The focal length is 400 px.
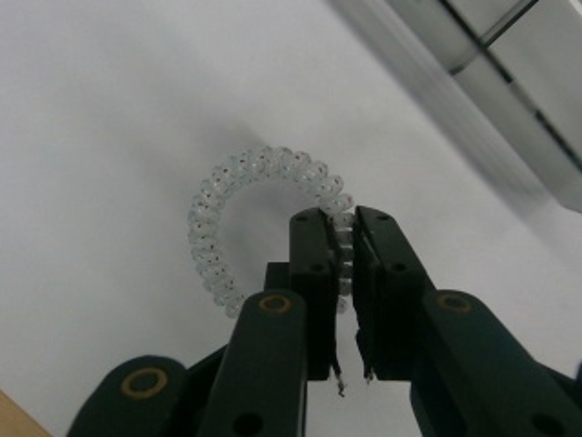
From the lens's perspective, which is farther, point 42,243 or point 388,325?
point 42,243

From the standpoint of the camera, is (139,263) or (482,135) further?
(139,263)

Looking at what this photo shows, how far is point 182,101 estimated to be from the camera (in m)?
0.151

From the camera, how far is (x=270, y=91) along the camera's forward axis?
147 millimetres

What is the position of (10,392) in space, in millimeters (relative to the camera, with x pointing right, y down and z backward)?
(-128, 80, -185)

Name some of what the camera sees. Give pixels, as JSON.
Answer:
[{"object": "clear spiral hair tie", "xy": [260, 213]}]

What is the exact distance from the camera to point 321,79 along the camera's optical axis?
0.474 feet

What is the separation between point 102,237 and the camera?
165 millimetres

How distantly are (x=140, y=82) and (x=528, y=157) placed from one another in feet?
0.469

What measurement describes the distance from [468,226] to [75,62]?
0.162 metres

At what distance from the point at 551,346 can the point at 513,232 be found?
52mm

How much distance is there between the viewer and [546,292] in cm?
15.2

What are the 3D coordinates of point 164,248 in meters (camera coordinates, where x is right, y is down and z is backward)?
(-0.051, 0.012, -0.164)

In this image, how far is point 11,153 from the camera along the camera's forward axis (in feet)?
0.529

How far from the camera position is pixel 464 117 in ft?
0.465

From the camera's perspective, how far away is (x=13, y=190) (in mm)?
164

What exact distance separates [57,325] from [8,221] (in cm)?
4.9

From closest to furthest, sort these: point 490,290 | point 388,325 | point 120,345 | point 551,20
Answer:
point 388,325 < point 551,20 < point 490,290 < point 120,345
